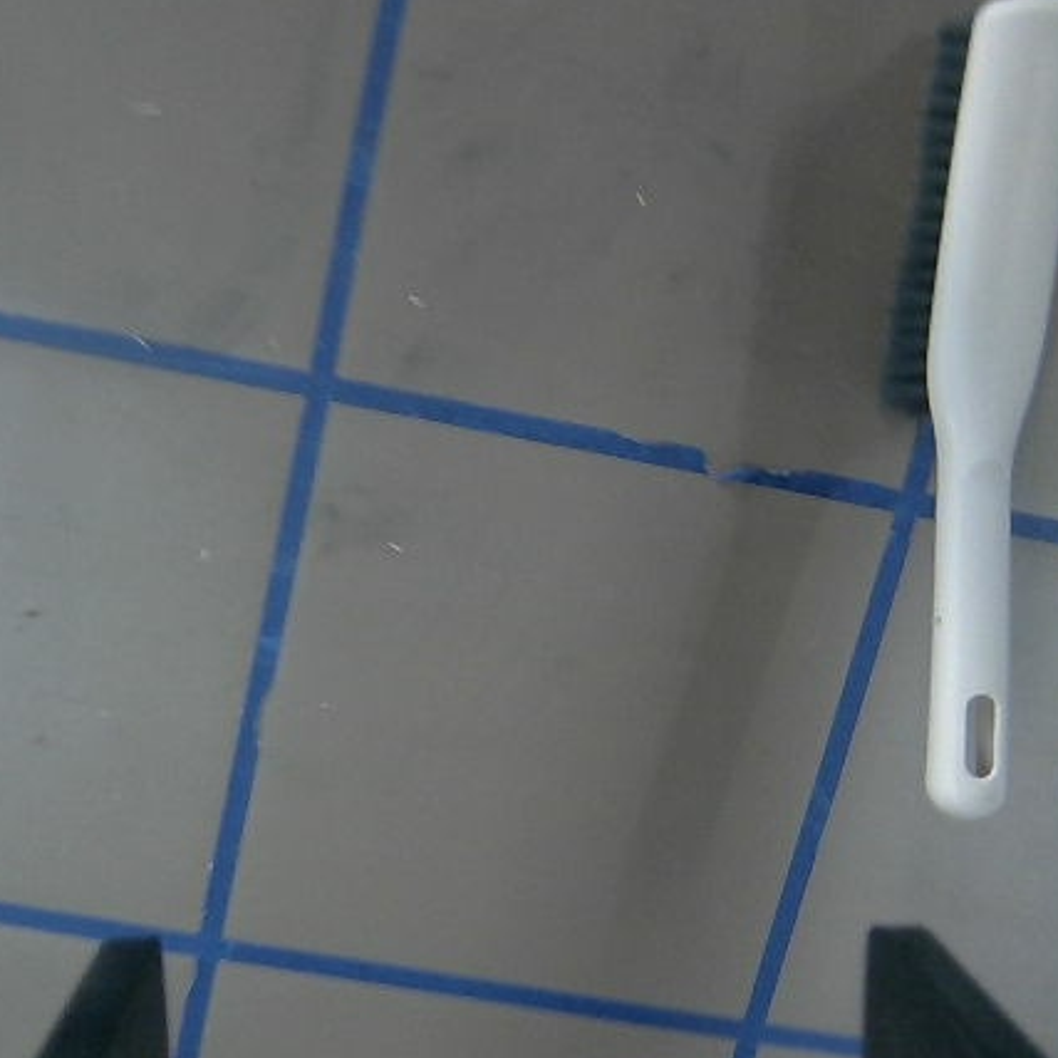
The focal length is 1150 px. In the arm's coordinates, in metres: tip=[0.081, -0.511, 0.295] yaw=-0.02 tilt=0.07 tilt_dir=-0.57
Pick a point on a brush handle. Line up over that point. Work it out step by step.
Brush handle: at (1017, 132)
Spot straight below the gripper: (418, 589)
Offset right in the image: about 0.199 m
Offset up in the image: about 0.158 m
Image right, in the arm's axes = (cos(yaw), sin(yaw)) = (cos(-0.02), sin(-0.02)) = (1.000, -0.020)
Image up, in the arm's axes = (-sin(yaw), cos(yaw)) = (0.020, 1.000)
Move = offset right * image right + offset up * image up = 0.199 * (1.000, -0.020) + 0.158 * (0.020, 1.000) = (0.202, 0.154) m
Target = tip + move = (0.081, -0.511) + (0.202, 0.154) = (0.283, -0.357) m
Length of the move = sqrt(0.202^2 + 0.154^2) = 0.254 m
Lined up before the move (within 0.02 m)? 0.254 >= 0.02, so no
